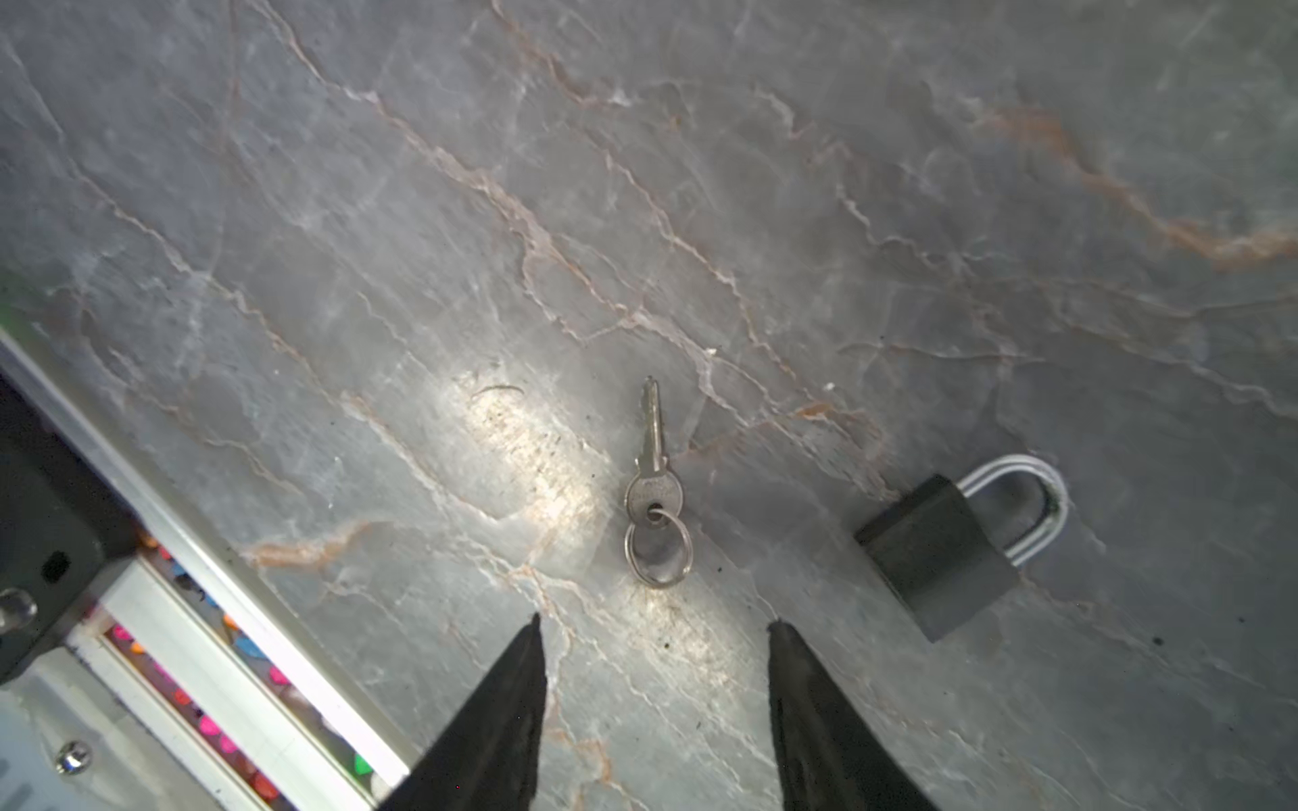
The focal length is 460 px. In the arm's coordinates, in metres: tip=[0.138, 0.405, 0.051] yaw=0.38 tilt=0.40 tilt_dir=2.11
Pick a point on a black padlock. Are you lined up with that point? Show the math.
Black padlock: pixel (933, 555)
Going straight down, the gripper lands at: (660, 562)
Gap right in the image: about 0.071 m
Gap up in the image: about 0.008 m
Image right, in the arm's axes = (cos(yaw), sin(yaw)) = (cos(0.38), sin(0.38)) = (0.929, 0.371)
Image up, in the arm's axes = (-sin(yaw), cos(yaw)) = (-0.371, 0.929)
Move = gap right * image right + gap up * image up = 0.071 * (0.929, 0.371) + 0.008 * (-0.371, 0.929) = (0.063, 0.034) m
Target = tip + move = (0.138, 0.405) + (0.063, 0.034) = (0.201, 0.439) m
Distance to move = sqrt(0.063^2 + 0.034^2) = 0.072 m
Lined up (within 0.02 m)? 0.072 >= 0.02, so no
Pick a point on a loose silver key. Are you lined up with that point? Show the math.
Loose silver key: pixel (653, 463)
Going straight down, the gripper lands at: (660, 562)
Gap right in the image: about -0.002 m
Gap up in the image: about 0.028 m
Image right, in the arm's axes = (cos(yaw), sin(yaw)) = (cos(0.38), sin(0.38)) = (0.929, 0.371)
Image up, in the arm's axes = (-sin(yaw), cos(yaw)) = (-0.371, 0.929)
Move = gap right * image right + gap up * image up = -0.002 * (0.929, 0.371) + 0.028 * (-0.371, 0.929) = (-0.012, 0.025) m
Target = tip + move = (0.138, 0.405) + (-0.012, 0.025) = (0.126, 0.430) m
Distance to move = sqrt((-0.012)^2 + 0.025^2) = 0.028 m
Lined up (within 0.02 m)? 0.028 >= 0.02, so no
